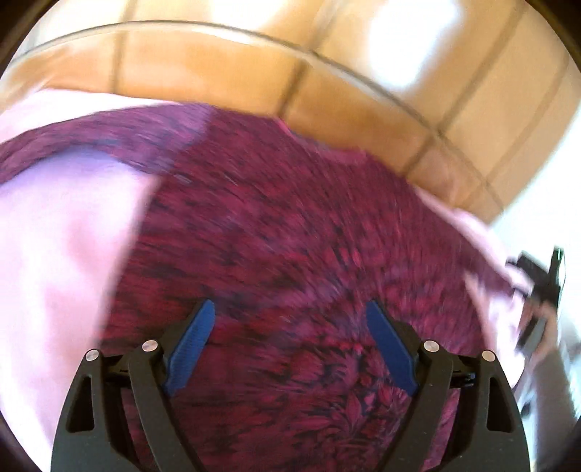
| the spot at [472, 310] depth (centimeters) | 21.5 |
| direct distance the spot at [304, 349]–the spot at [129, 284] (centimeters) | 11.3 |
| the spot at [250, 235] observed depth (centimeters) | 16.5 |
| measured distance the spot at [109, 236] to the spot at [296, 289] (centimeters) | 14.0 |
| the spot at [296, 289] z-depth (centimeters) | 15.0 |
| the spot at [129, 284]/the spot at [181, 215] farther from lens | spot at [181, 215] |
